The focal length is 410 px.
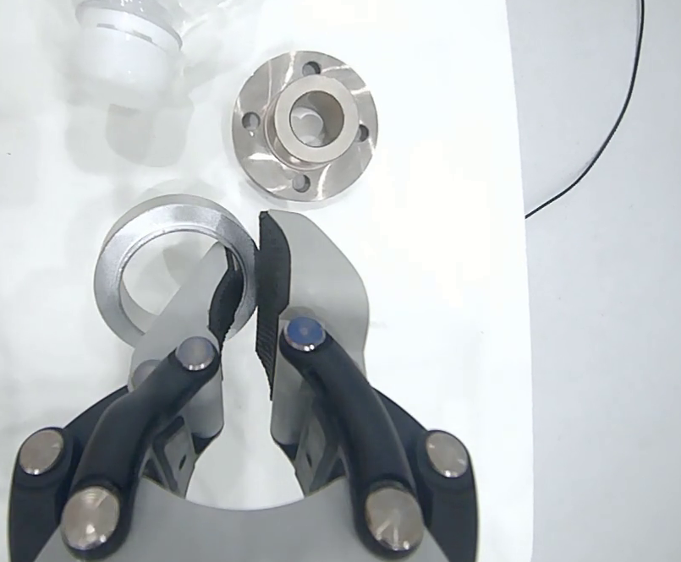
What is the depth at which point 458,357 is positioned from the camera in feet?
0.64

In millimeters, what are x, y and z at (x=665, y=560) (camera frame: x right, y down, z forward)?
(813, 700, 1200)

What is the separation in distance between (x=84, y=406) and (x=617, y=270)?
3.578 feet

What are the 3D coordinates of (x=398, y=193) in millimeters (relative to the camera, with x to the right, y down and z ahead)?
(24, -34, 174)

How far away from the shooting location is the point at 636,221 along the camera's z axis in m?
0.99

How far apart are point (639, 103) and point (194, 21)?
3.643ft

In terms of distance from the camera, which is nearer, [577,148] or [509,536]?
[509,536]

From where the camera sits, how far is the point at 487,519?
0.21 metres

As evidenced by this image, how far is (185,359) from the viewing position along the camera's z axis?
0.08 m

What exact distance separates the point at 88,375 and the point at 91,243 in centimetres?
5.4

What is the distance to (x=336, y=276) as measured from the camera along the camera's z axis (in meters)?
0.10

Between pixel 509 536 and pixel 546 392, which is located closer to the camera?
pixel 509 536

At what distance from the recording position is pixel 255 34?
147 millimetres

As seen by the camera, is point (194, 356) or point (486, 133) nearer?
point (194, 356)

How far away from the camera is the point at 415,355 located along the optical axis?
0.622 ft

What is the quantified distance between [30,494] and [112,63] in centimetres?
10.9

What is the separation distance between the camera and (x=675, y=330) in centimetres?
107.4

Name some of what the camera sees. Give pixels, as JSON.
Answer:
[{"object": "metal ring", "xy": [114, 281]}]
